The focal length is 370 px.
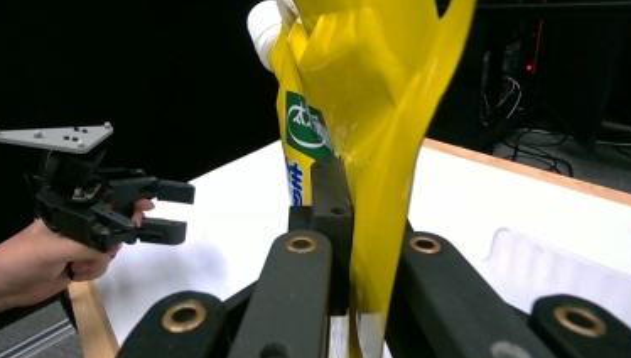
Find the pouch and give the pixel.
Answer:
(375,97)

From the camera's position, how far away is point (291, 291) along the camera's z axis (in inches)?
2.36

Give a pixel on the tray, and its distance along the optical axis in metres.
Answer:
(560, 265), 0.256 metres

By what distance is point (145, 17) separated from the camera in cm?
97.7

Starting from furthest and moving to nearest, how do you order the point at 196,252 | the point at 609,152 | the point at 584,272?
the point at 609,152 > the point at 196,252 > the point at 584,272

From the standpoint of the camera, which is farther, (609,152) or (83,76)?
(609,152)

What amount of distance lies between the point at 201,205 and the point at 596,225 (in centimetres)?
50.2

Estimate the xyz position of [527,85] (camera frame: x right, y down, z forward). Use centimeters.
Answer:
(103.2, -45.8, 178.7)

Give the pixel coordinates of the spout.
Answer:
(264, 24)

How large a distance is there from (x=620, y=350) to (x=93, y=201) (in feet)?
1.241

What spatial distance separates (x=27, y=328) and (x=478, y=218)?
4.834 ft

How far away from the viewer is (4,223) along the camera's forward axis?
92.2 cm

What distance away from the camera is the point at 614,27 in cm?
126.7

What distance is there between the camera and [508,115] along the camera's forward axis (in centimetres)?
176.2

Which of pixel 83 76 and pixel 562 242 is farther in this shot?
pixel 83 76

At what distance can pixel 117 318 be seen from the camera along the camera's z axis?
39.0 centimetres

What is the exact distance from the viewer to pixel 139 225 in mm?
358

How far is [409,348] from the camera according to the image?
0.241 feet

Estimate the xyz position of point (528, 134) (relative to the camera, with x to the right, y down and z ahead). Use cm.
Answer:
(107.4, -22.6, 185.1)

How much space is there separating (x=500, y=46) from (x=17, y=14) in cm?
177.0
